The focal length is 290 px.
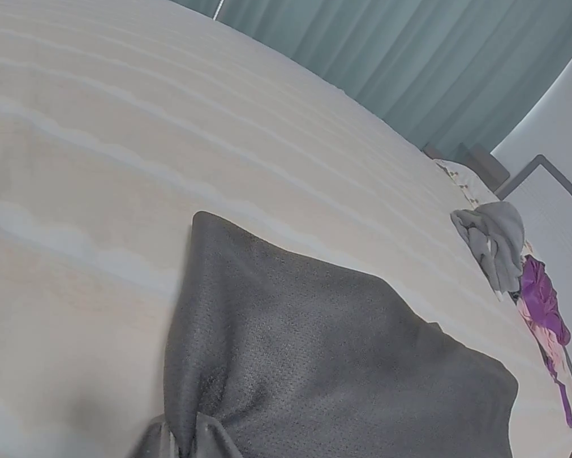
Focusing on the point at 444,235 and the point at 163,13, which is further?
the point at 163,13

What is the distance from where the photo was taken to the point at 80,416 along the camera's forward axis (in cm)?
6.2

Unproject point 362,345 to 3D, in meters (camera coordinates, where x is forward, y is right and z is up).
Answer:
(0.154, 0.043, -0.060)

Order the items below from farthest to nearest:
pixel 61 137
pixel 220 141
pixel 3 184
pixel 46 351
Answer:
pixel 220 141 → pixel 61 137 → pixel 3 184 → pixel 46 351

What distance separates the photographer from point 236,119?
0.291m

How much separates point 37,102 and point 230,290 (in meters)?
0.178

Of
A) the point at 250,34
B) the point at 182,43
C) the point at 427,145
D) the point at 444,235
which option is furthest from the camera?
the point at 427,145

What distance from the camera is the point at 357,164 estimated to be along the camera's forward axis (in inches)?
16.94

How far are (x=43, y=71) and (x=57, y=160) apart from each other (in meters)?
0.128

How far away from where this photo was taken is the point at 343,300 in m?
0.164

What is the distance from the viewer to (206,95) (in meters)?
0.295

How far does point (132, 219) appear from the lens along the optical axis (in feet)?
0.421

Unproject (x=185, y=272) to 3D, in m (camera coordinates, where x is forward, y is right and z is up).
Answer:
(0.125, -0.045, -0.019)

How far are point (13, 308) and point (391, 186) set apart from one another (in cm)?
48.6

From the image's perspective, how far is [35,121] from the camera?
0.426ft

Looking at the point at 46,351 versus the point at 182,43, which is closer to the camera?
the point at 46,351

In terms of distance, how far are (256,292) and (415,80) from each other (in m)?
1.708

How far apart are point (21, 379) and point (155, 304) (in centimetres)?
5.9

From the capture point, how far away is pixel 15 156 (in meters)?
0.107

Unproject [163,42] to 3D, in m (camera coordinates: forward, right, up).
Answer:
(0.383, -0.161, 0.289)

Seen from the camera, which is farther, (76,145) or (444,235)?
(444,235)

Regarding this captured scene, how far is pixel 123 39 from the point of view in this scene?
311 millimetres

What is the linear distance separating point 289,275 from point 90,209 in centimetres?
10.4
